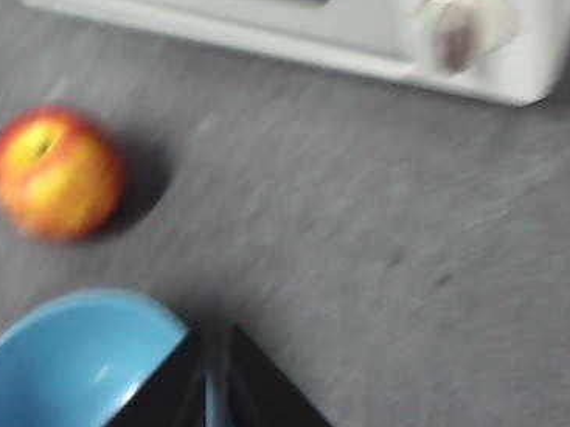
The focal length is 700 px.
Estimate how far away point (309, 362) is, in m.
0.33
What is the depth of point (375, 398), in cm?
30.9
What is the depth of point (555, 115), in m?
0.36
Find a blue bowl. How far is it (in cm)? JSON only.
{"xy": [70, 362], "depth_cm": 33.8}
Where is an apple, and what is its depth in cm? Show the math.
Position in the image: (53, 166)
Opposite edges: (5, 126), (102, 222)
Span in the image = √((102 − 5)² + (222 − 126)²) = 136 px
True span ≈ 7.6 cm
Depth = focal length × true span ÷ span in the image = 700 × 7.6 ÷ 136 = 39.1 cm
